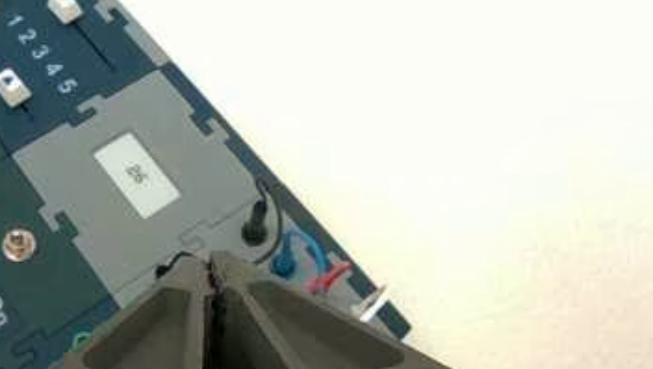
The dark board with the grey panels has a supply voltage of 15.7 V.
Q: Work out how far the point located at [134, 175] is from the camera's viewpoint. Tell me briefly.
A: About 16.3 inches from the camera.
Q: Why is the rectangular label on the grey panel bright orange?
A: The label on the grey panel is white, not orange.
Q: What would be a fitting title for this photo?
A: Gripper Over a Wired Panel Board
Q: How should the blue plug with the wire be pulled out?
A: Grip the plug by its body and pull it straight out rather than tugging on the wire.
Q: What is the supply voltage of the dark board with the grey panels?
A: The board's supply voltage is 15.7 V.
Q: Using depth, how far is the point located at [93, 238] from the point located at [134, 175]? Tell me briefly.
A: Close to 1.7 inches.
